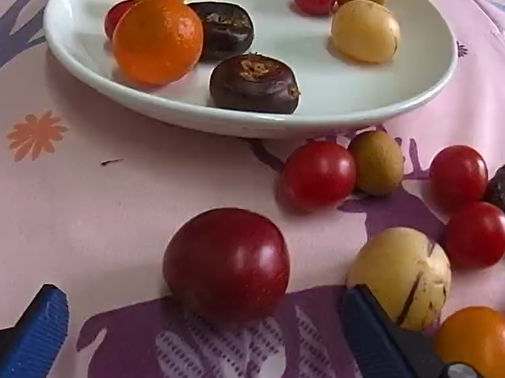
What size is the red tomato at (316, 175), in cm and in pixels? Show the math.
Physical span ≈ 3.1 cm
Edges: (281, 175), (356, 175)
Apparent span = 356 - 281 = 75 px
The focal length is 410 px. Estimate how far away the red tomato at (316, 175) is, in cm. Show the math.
Depth = focal length × physical span / apparent span = 410 × 3.1 / 75 = 16.9 cm
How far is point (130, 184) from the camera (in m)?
0.178
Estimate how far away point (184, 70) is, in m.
0.195
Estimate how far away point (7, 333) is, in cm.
8.9
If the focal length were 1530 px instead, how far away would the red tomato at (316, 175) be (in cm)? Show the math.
Depth = focal length × physical span / apparent span = 1530 × 3.1 / 75 = 63.2 cm
